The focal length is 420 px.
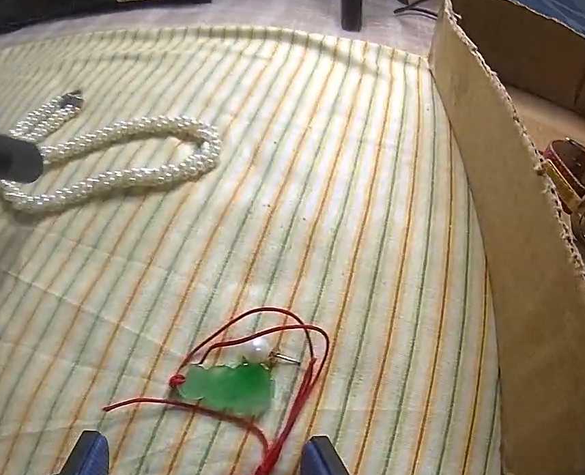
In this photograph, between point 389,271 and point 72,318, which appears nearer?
point 72,318

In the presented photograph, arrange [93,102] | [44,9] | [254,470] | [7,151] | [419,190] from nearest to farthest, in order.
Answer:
[254,470], [7,151], [419,190], [93,102], [44,9]

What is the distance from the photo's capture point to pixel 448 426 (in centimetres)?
12.5

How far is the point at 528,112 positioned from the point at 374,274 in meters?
0.18

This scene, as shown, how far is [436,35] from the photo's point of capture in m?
0.23

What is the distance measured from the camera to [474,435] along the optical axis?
4.87 inches

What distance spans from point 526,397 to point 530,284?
35 mm

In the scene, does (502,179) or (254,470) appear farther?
(502,179)

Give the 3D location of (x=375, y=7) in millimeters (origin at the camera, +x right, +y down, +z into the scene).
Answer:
(84, -210, 337)

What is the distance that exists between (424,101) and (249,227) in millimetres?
142

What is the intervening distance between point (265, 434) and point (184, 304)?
54 millimetres

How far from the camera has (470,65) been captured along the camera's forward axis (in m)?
0.16

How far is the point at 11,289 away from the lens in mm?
143

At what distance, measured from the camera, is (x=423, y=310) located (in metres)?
0.15

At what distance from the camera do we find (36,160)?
0.16 metres

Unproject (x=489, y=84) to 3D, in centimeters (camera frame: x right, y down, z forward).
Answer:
(7.8, -6.2, 14.3)

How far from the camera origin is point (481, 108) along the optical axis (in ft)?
0.52

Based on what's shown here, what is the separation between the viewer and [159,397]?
123 millimetres

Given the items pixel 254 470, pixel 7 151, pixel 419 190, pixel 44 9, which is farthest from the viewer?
pixel 44 9

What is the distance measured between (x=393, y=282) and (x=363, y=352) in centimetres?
3.1

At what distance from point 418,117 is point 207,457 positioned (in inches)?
7.78

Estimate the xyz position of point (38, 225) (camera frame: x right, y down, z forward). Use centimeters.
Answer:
(-11.1, -1.0, 16.3)
